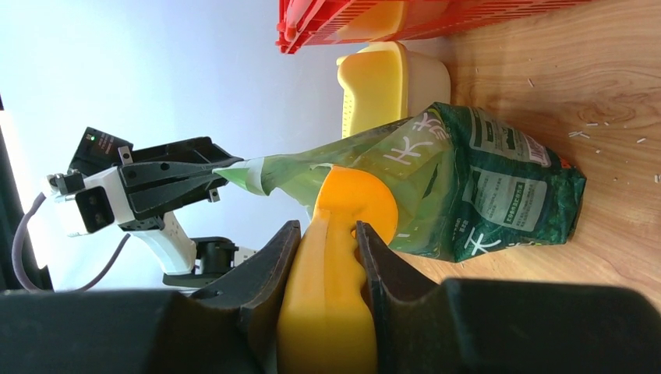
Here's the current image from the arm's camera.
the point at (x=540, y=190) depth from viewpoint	0.27 metres
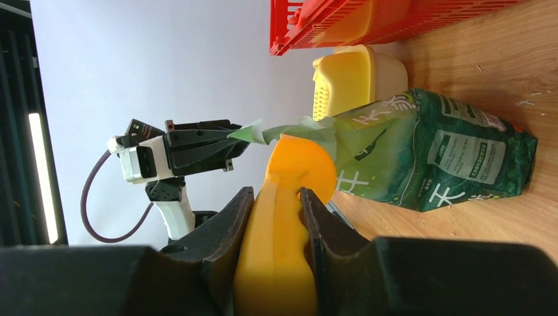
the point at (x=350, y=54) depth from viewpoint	0.50 metres
